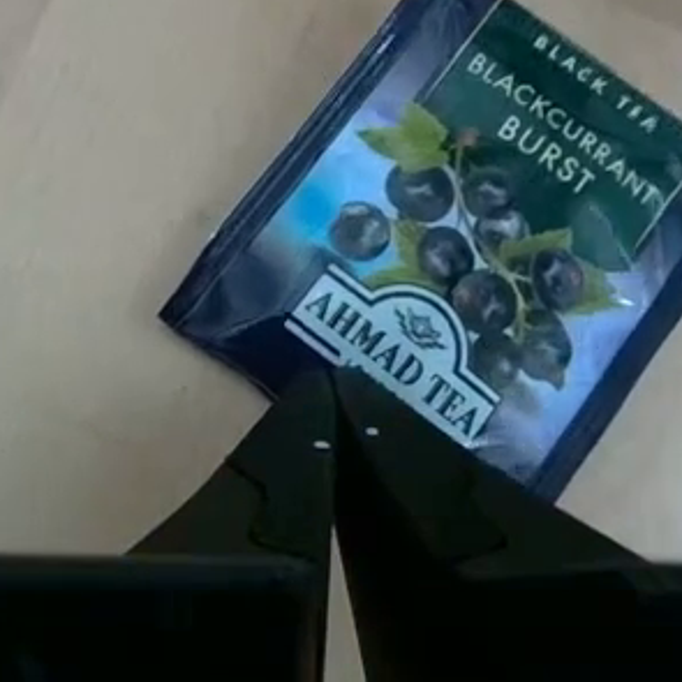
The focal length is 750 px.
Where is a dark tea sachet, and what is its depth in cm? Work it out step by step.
Location: (468, 246)
Edge pixels: (300, 130), (636, 376)
Size in the image = √((636 − 300)² + (376 − 130)²) = 416 px
True size ≈ 6.5 cm
Depth = focal length × true size ÷ size in the image = 750 × 6.5 ÷ 416 = 11.7 cm
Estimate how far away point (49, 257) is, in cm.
11.2
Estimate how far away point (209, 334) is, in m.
0.111
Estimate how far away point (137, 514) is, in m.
0.104
